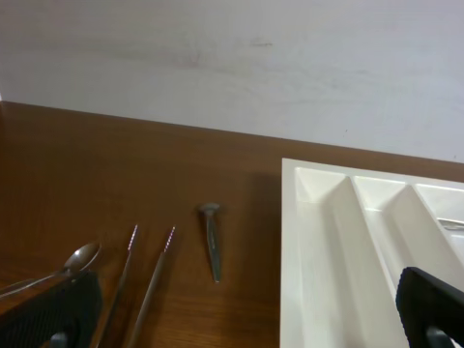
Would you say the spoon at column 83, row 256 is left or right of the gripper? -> Left.
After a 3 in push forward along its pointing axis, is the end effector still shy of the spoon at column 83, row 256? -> Yes.
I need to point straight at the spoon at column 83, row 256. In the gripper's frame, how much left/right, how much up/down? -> 6.5 in to the left; 5.3 in down.
